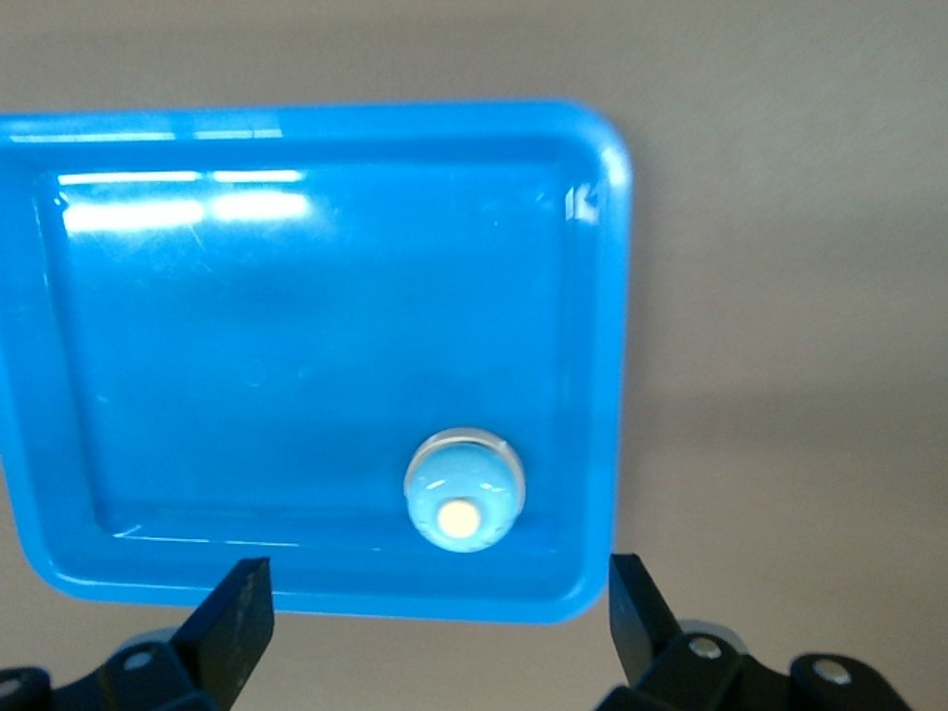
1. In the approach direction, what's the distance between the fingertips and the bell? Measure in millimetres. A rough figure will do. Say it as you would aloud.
One hundred nineteen millimetres
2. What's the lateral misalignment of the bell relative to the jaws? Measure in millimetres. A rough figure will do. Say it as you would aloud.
Six millimetres to the right
